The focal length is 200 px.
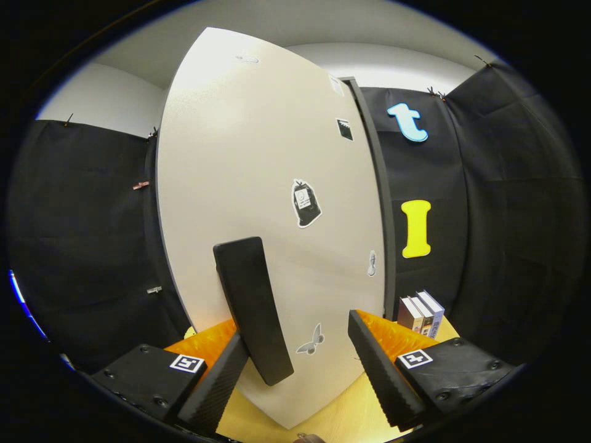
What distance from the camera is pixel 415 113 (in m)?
0.945

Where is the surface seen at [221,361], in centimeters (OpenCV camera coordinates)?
(-3.9, 8.3, 7.5)

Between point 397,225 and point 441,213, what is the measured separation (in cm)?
30.3

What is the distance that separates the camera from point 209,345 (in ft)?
0.294

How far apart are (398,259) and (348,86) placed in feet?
3.252

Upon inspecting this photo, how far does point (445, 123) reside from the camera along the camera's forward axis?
90.5 cm

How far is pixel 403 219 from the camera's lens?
99.6 cm

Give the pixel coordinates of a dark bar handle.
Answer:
(252, 307)

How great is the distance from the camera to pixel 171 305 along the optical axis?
0.937m

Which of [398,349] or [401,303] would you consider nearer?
[398,349]

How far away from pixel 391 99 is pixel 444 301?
1.542 m

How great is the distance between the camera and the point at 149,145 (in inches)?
41.08

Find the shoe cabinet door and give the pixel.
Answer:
[246, 172]

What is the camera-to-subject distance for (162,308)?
88.8cm

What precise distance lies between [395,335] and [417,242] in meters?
1.089

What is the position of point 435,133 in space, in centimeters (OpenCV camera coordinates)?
(87.3, -65.5, 92.7)

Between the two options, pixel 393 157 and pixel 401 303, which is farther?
pixel 393 157

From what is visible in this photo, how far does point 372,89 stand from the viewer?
990 mm

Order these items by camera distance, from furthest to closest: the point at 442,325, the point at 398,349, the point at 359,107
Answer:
the point at 442,325 > the point at 359,107 > the point at 398,349
